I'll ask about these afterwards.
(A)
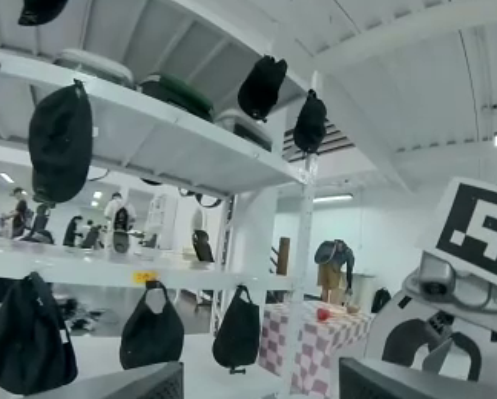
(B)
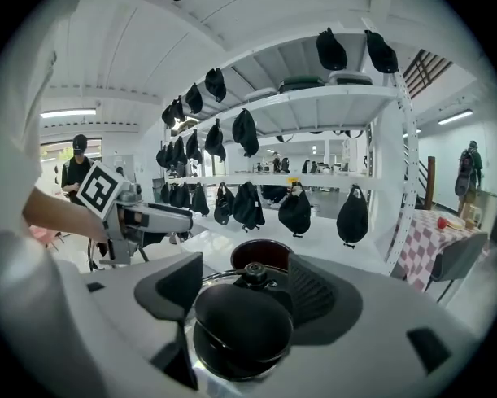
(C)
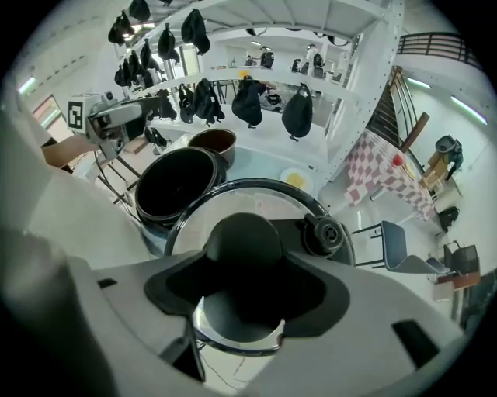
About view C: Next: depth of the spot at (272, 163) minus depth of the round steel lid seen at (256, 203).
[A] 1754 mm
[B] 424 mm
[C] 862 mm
B
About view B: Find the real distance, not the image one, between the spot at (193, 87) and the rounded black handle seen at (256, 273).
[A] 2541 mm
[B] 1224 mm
B
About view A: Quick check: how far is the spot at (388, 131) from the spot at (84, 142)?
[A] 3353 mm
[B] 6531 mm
A
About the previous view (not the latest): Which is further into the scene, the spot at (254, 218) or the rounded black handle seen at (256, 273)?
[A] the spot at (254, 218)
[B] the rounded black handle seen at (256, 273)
A
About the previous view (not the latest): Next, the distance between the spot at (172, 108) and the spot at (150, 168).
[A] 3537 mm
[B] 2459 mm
A
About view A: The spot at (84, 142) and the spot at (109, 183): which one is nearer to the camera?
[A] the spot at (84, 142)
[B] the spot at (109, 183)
A
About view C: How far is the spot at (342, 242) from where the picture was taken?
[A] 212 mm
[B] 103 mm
B
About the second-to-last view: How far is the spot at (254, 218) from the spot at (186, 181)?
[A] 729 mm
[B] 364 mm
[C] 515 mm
A
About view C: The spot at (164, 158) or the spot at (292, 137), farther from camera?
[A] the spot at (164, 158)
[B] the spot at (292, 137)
B
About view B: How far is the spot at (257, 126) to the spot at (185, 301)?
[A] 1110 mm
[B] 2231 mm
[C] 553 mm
A
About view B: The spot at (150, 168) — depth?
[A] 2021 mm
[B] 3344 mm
B
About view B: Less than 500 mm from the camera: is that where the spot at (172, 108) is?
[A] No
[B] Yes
A
